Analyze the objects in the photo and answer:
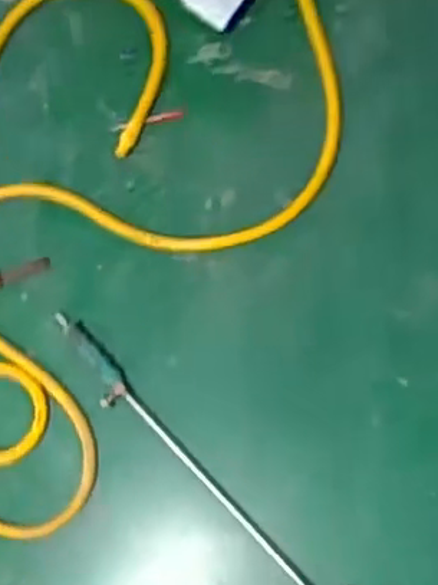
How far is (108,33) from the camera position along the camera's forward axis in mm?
1395

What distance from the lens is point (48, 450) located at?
4.091 ft

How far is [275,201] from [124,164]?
242 mm

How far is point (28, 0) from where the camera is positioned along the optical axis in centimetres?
141.5

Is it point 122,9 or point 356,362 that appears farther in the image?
point 122,9

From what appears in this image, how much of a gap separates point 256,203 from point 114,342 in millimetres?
309

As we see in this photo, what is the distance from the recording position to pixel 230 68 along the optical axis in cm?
136.8

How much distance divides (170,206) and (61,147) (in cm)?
19.4

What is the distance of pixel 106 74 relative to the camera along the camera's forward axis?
138.2 cm

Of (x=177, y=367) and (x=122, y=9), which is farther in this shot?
(x=122, y=9)

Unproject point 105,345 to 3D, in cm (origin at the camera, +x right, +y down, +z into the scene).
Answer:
(-17.0, 8.0, 126.9)

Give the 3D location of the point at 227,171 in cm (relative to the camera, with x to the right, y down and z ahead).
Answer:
(1.3, -18.4, 135.2)

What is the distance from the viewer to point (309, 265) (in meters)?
1.319

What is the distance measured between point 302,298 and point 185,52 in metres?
0.425

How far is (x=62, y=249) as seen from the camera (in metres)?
1.325

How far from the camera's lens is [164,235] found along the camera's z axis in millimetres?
1329

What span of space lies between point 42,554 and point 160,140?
2.177 feet

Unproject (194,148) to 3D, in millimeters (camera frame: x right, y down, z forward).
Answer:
(-38, -219, 1359)

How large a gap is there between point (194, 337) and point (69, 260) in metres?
0.227

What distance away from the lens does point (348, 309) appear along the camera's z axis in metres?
1.304
